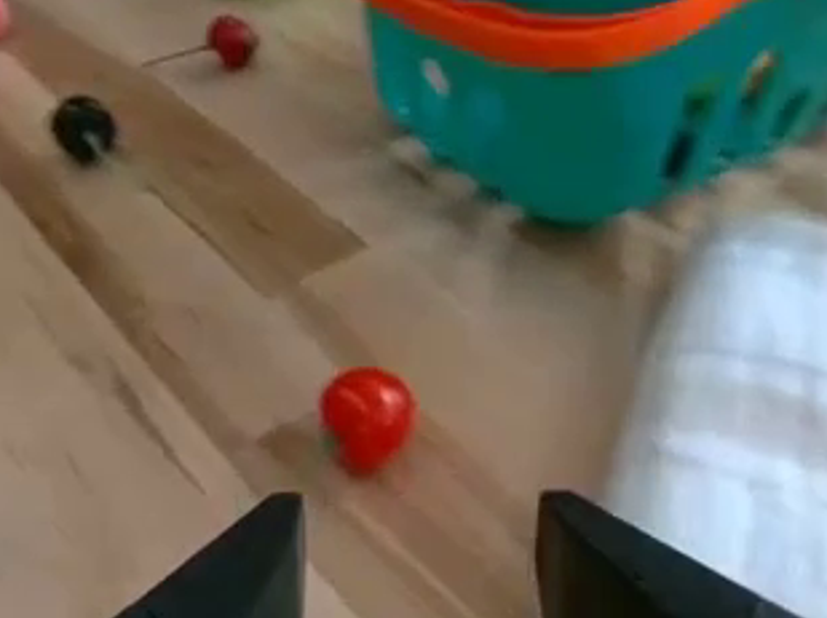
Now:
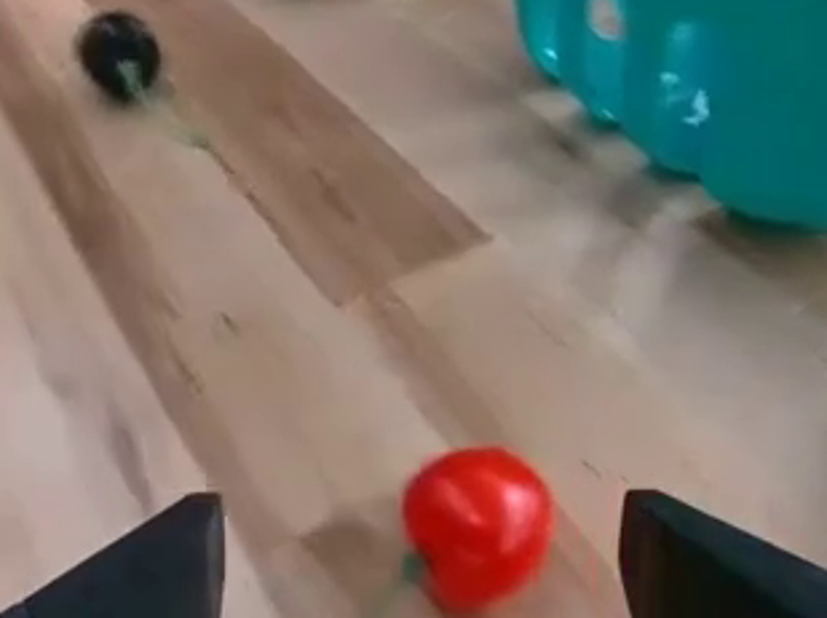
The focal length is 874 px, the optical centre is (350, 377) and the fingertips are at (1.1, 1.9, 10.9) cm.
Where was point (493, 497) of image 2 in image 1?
[374, 396]
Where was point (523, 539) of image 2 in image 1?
[395, 421]
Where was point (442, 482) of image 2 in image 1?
[341, 390]
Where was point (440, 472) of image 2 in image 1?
[339, 384]
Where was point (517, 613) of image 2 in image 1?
[396, 469]
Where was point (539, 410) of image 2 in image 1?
[407, 352]
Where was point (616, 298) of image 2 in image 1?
[457, 279]
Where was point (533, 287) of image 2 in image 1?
[400, 276]
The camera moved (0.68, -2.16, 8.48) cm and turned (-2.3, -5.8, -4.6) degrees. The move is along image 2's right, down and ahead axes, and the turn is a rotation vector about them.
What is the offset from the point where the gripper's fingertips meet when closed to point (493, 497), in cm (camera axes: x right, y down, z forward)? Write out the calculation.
Same point in image 1: (374, 396)
Lens distortion: small
With the camera's turn undone = (374, 396) rotated by (2.3, 5.8, 4.6) degrees = (463, 366)
Parallax in y = 366 − 497 = -131 px
Pixels from centre = 366 − 377 = -11 px
Depth = (focal length × move down − pixels from centre × move ahead) / parallax = (874 × (-2.16) − (-11) × 8.48) / (-131) = (-1887.84 − (-93.28)) / (-131) = -1794.56 / (-131) = 13.7 cm
Right of the camera = (x − centre x) × depth / focal length = (493 − 350) × 13.7 / 874 = 2.2 cm
Down from the camera = (y − centre y) × depth / focal length = (497 − 377) × 13.7 / 874 = 1.9 cm
From the fingertips = (right, down, depth) − fingertips = (2.2, 1.9, 13.7) − (1.1, 1.9, 10.9) = (1.1, 0.0, 2.8) cm
Would the fingertips close on that exact spot? no
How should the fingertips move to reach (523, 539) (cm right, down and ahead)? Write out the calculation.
Same point in image 1: (395, 421)
Lens distortion: small
With the camera's turn undone = (395, 421) rotated by (2.3, 5.8, 4.6) degrees = (482, 393)
Parallax in y = 393 − 539 = -146 px
Pixels from centre = 393 − 377 = 16 px
Depth = (focal length × move down − pixels from centre × move ahead) / parallax = (874 × (-2.16) − 16 × 8.48) / (-146) = (-1887.84 − 135.68) / (-146) = -2023.52 / (-146) = 13.9 cm
Right of the camera = (x − centre x) × depth / focal length = (523 − 350) × 13.9 / 874 = 2.8 cm
Down from the camera = (y − centre y) × depth / focal length = (539 − 377) × 13.9 / 874 = 2.6 cm
From the fingertips = (right, down, depth) − fingertips = (2.8, 2.6, 13.9) − (1.1, 1.9, 10.9) = (1.7, 0.7, 3.0) cm
Would the fingertips close on that exact spot? no
